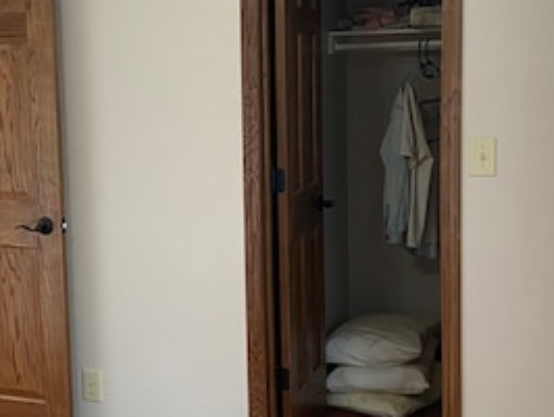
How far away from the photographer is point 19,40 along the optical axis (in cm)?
339

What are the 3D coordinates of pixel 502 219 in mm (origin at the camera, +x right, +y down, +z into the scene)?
(693, 34, 3061)

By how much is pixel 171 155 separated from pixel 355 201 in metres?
1.59

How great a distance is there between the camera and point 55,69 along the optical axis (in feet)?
11.1

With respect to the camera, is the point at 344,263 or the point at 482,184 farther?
the point at 344,263

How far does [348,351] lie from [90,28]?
1810 mm

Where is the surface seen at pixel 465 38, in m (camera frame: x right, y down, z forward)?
(0.57, -0.52, 3.02)

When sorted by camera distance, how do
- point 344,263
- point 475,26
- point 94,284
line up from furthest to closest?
point 344,263 > point 94,284 > point 475,26

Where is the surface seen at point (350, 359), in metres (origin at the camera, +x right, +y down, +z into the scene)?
(0.32, 0.66, 4.26)

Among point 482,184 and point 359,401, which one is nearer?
point 482,184

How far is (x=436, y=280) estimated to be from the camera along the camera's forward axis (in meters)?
4.81

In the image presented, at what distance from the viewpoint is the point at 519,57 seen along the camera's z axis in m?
2.98

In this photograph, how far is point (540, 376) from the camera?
3.10 m

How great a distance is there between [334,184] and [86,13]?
1530mm

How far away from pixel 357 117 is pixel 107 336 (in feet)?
5.88

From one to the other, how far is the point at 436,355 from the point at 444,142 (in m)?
1.73

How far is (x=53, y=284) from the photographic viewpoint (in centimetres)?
350

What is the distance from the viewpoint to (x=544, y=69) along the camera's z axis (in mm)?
2966

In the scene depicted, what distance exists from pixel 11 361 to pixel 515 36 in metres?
2.15

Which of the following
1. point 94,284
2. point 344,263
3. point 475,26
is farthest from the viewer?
point 344,263

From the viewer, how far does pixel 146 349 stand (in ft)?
11.7

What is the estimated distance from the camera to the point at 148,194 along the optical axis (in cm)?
347

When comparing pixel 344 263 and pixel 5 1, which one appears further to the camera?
pixel 344 263
